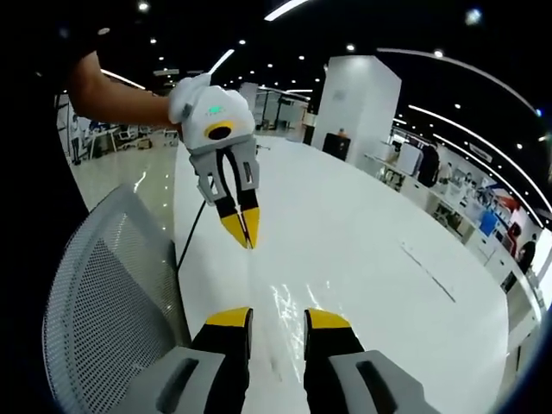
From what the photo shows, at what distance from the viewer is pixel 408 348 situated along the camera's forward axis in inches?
7.75

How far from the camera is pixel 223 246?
1.154 ft

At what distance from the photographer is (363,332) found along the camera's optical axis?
233 mm

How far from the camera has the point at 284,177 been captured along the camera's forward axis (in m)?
0.738

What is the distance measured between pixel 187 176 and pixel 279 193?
0.347 meters

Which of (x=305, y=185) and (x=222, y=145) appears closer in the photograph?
(x=222, y=145)

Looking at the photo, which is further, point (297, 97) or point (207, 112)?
point (297, 97)

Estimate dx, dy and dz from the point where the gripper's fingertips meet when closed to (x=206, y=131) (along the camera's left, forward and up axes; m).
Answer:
(0.077, 0.021, 0.141)

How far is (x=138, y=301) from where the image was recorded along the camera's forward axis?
0.164m

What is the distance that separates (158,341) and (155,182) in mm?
2875

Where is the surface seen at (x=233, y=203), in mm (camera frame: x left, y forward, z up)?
(51, 211, 22)

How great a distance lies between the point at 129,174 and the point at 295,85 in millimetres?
5545

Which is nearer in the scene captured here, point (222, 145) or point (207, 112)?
point (207, 112)

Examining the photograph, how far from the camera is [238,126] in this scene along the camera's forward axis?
6.27 inches

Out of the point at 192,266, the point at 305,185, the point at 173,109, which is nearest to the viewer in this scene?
the point at 173,109

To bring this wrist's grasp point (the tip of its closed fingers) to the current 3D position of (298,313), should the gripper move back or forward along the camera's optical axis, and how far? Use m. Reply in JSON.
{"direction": "forward", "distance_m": 0.129}

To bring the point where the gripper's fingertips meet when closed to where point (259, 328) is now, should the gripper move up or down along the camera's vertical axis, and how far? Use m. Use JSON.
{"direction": "down", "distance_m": 0.095}

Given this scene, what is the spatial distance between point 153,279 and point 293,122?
21.065 ft

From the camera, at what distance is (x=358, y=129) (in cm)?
220.7

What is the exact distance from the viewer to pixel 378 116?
7.225 feet

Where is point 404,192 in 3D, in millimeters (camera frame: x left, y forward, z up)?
(-1624, 1883, 372)

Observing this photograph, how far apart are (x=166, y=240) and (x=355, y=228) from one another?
491 mm

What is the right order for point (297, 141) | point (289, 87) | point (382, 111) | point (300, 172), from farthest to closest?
point (289, 87)
point (382, 111)
point (297, 141)
point (300, 172)

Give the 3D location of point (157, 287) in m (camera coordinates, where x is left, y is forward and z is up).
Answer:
(0.182, 0.224, -0.101)

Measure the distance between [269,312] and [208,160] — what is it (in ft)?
0.744

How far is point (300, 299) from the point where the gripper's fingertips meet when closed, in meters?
0.171

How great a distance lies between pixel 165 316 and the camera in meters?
0.202
